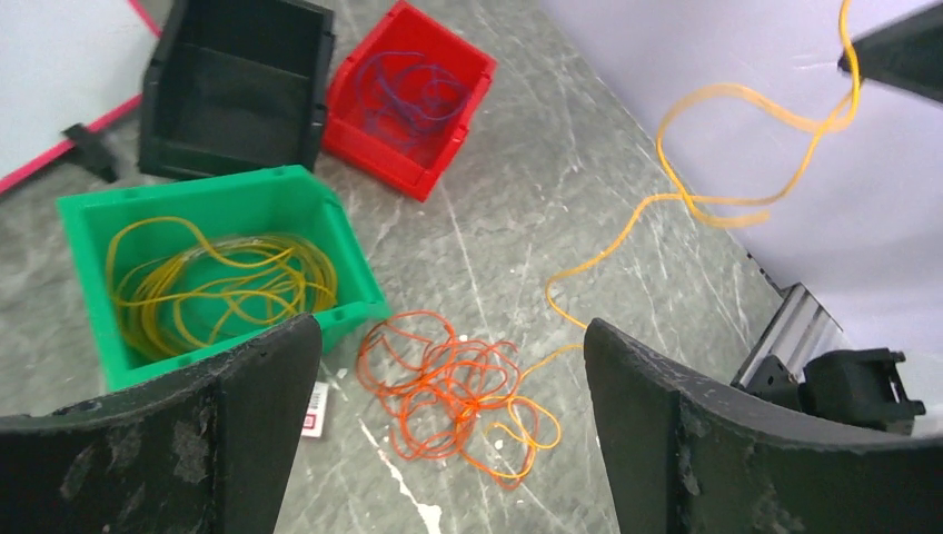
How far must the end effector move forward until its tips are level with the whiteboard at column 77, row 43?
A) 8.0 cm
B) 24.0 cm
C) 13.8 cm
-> B
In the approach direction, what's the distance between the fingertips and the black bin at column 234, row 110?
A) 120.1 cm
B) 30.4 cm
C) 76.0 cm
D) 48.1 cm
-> B
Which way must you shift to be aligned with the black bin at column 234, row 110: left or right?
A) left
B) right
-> A
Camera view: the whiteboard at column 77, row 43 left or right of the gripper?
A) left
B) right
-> A
